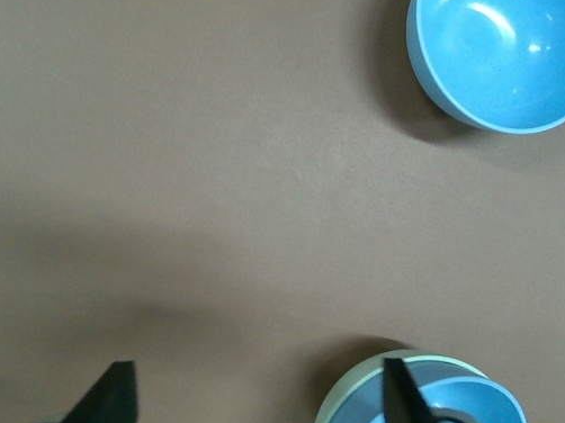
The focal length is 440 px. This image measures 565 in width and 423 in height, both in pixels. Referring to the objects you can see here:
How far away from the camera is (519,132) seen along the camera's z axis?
0.846 feet

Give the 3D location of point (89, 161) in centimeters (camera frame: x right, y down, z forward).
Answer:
(-12.0, -3.1, 27.2)

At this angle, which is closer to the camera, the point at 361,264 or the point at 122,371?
the point at 122,371

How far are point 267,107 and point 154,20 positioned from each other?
0.089m

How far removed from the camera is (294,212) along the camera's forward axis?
29.6cm

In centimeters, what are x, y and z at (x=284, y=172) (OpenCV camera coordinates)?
(0.1, -2.6, 29.3)

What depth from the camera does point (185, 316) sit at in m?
0.288

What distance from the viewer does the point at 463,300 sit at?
0.321m

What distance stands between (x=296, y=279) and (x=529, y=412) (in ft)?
0.710

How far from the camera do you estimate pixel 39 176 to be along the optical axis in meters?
0.268

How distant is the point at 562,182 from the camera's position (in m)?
0.329

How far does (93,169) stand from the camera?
273mm

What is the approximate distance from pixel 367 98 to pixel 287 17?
0.249 feet

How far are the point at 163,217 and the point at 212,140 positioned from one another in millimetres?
59

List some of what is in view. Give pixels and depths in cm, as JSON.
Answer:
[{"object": "blue bowl", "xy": [475, 408], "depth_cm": 26.8}, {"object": "green bowl", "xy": [344, 411], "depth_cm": 24.4}]

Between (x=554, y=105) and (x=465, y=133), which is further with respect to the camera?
(x=465, y=133)

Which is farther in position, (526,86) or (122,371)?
(526,86)

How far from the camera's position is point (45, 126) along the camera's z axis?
26.6 cm
